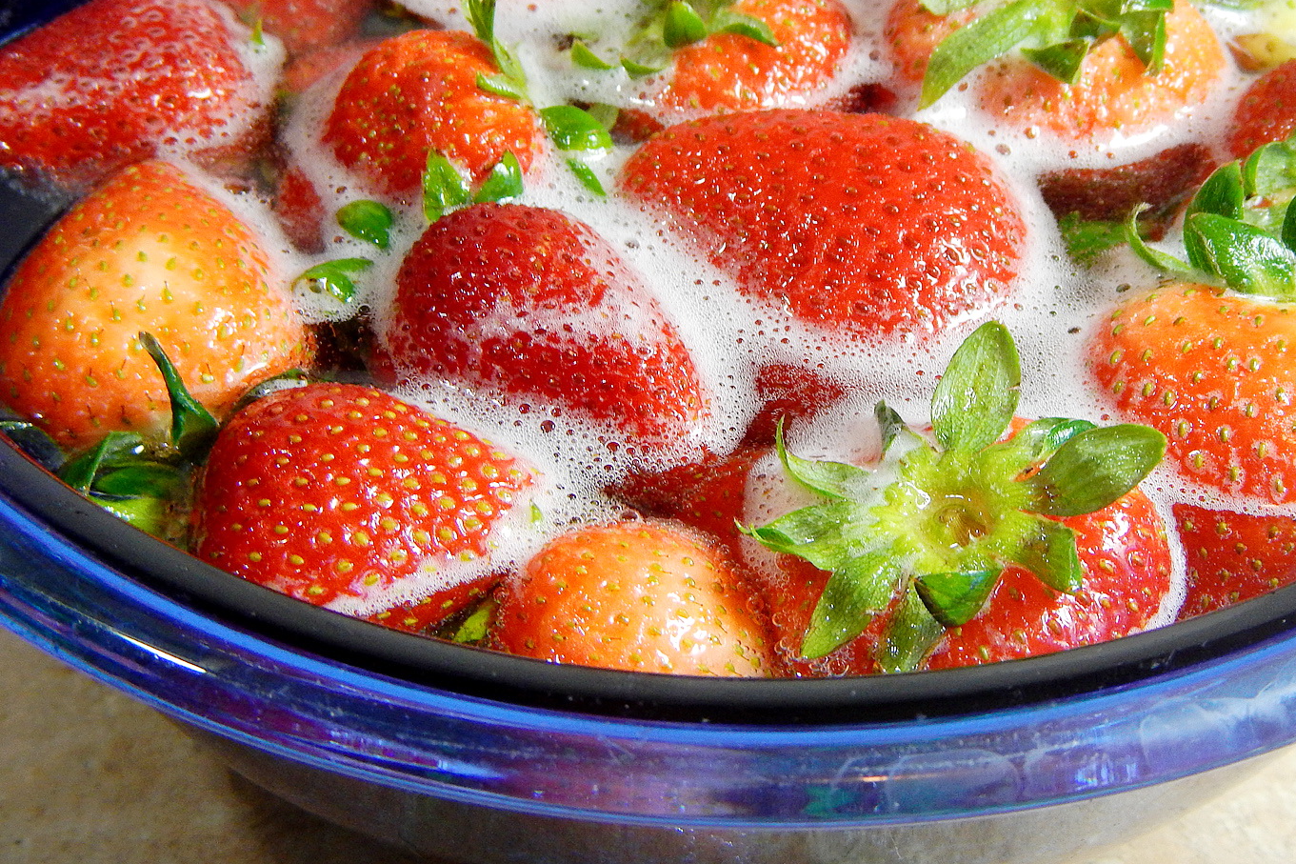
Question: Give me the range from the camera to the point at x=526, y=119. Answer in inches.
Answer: about 8.9 in

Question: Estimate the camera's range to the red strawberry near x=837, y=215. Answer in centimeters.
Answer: about 21.2 cm

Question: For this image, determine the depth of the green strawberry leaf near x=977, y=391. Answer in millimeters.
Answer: about 181 mm

